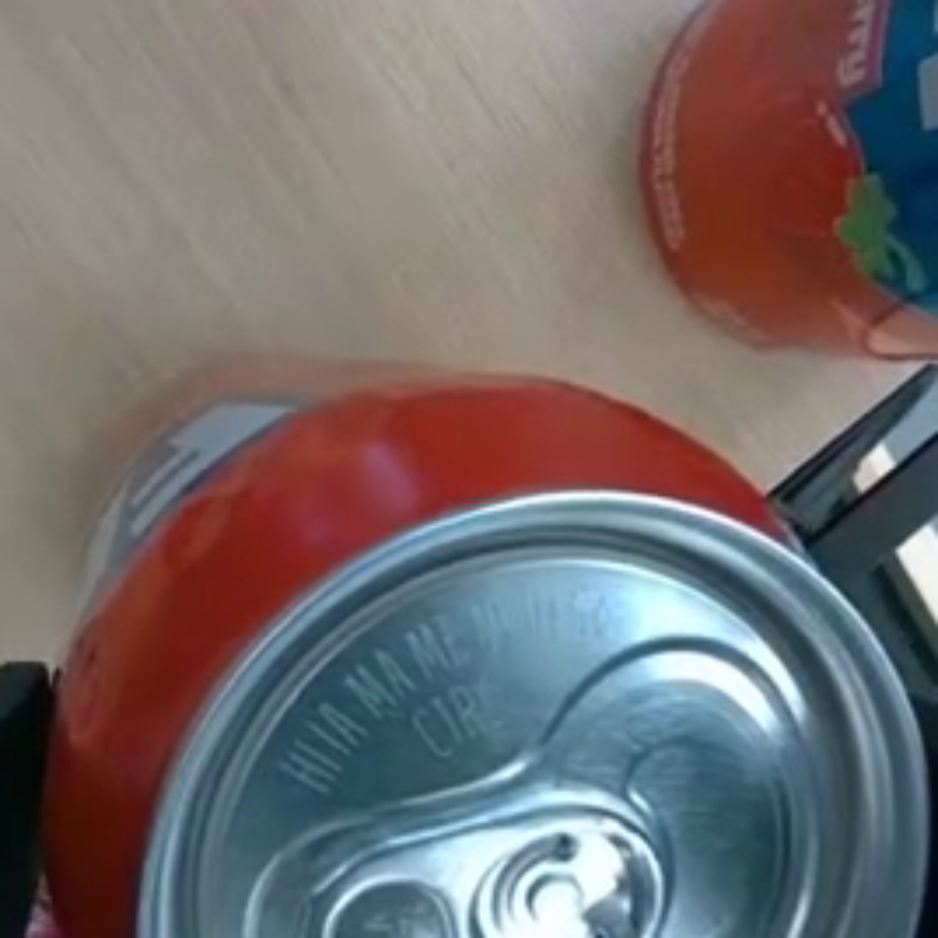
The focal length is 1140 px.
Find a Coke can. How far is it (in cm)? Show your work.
Pixel: (491, 806)
Endpoints: (50, 766), (918, 766)
Size in pixels = 918 − 50 = 868 px
True size ≈ 6.4 cm
Distance = focal length × true size ÷ size in pixels = 1140 × 6.4 ÷ 868 = 8.4 cm
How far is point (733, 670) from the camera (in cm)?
8.3
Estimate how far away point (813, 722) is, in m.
0.08
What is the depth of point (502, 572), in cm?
7.9
